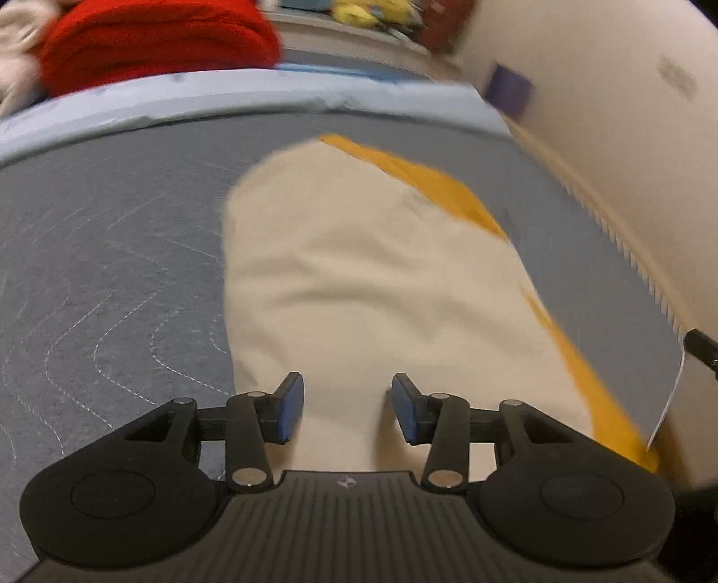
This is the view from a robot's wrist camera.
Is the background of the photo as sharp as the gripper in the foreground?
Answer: No, the background is blurry while the gripper looks fairly sharp.
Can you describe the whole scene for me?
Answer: A black two-fingered gripper is at the bottom of the view, in front of a cream cloth with mustard-yellow edges spread on a grey quilted surface. A pale strip runs across the far end of that surface, with a bright red bundle of fabric and other items behind it. A plain light wall is on the right.
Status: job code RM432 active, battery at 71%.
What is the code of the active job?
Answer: The active job code is RM432.
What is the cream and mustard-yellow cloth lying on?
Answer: It is lying on a grey quilted surface with wavy stitching.
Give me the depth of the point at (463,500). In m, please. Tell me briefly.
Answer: It's roughly 0.053 m from the lens.
